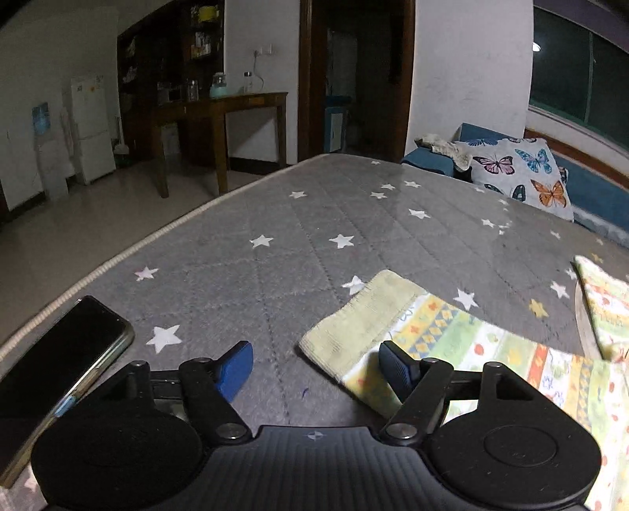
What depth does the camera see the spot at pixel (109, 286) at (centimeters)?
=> I'd say 22.1 cm.
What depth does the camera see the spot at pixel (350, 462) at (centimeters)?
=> I'd say 5.1 cm.
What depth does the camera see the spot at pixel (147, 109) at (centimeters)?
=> I'd say 296.4 cm.
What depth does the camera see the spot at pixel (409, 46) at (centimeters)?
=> I'd say 140.7 cm.
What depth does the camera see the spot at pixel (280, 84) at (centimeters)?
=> I'd say 198.8 cm.
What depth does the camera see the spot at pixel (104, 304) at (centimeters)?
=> I'd say 20.2 cm.
